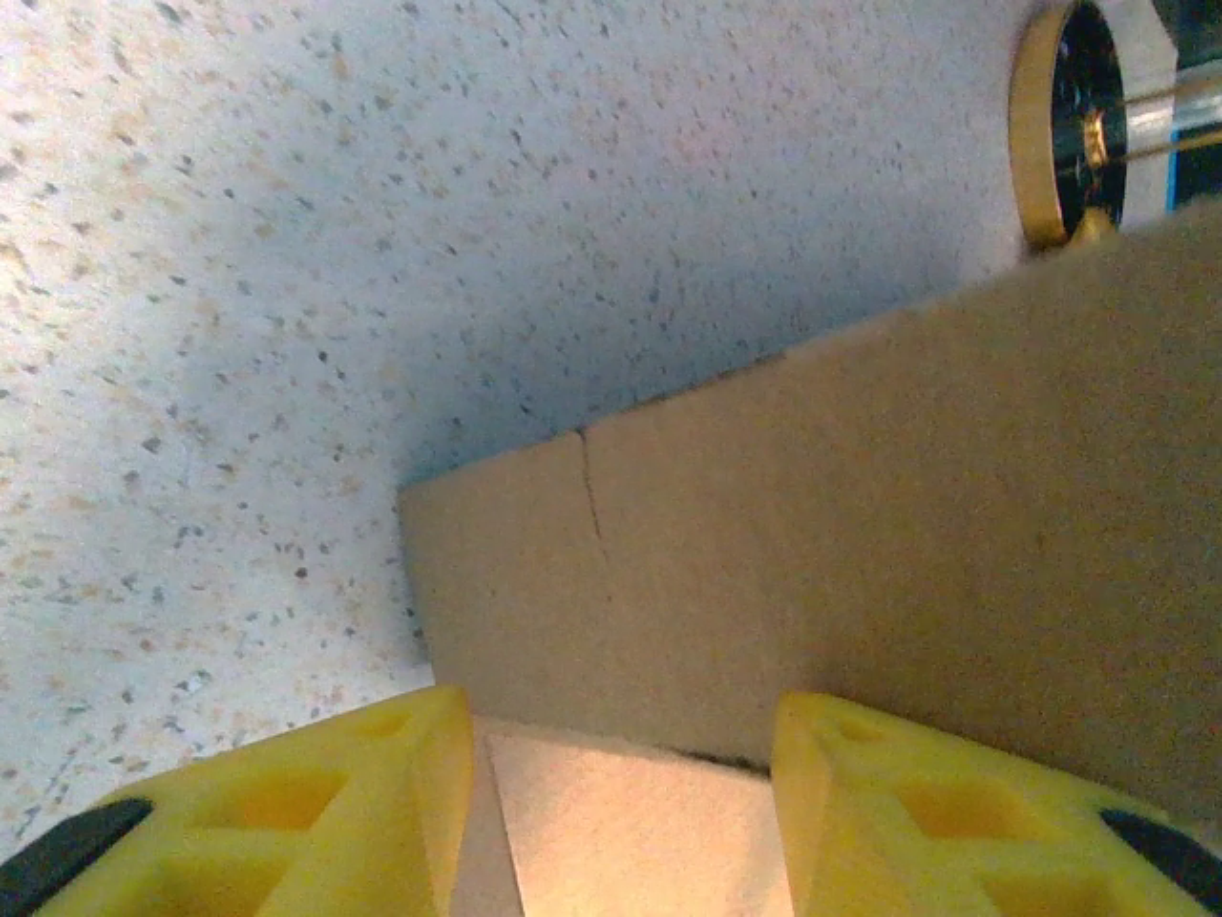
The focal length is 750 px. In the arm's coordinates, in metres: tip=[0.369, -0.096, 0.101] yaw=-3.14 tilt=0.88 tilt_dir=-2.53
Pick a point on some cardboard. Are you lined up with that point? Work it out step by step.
Cardboard: at (944, 516)
Going straight down, the gripper lands at: (326, 613)
Error right in the image ≈ 0.016 m
Error up in the image ≈ 0.028 m
Image right, in the arm's axes = (cos(yaw), sin(yaw)) = (cos(-3.14), sin(-3.14)) = (-1.000, -0.002)
Image up, in the arm's axes = (-sin(yaw), cos(yaw)) = (0.002, -1.000)
Move = error right × image right + error up × image up = 0.016 × (-1.000, -0.002) + 0.028 × (0.002, -1.000) = (-0.016, -0.028) m
New position = tip + move = (0.369, -0.096) + (-0.016, -0.028) = (0.353, -0.124) m
Distance to move = √((-0.016)² + (-0.028)²) = 0.032 m
Lined up (within 0.02 m)? 0.032 ≥ 0.02, so no
